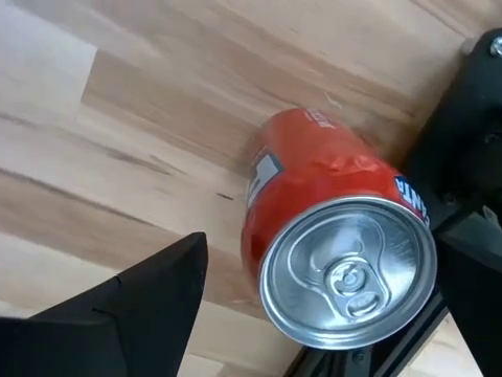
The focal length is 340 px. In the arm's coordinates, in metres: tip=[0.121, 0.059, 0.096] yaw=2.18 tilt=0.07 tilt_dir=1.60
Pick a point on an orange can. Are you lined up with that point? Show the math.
Orange can: at (336, 246)
Spot straight below the gripper: (328, 245)
Error right in the image ≈ 0.001 m
Error up in the image ≈ 0.003 m
Image right, in the arm's axes = (cos(yaw), sin(yaw)) = (cos(2.18), sin(2.18)) = (-0.572, 0.820)
Image up, in the arm's axes = (-sin(yaw), cos(yaw)) = (-0.820, -0.572)
Move = error right × image right + error up × image up = 0.001 × (-0.572, 0.820) + 0.003 × (-0.820, -0.572) = (-0.003, -0.001) m
Target = tip + move = (0.121, 0.059) + (-0.003, -0.001) = (0.118, 0.058) m
Length of the move = √((-0.003)² + (-0.001)²) = 0.003 m
Lined up (within 0.02 m)? 0.003 < 0.02, so yes
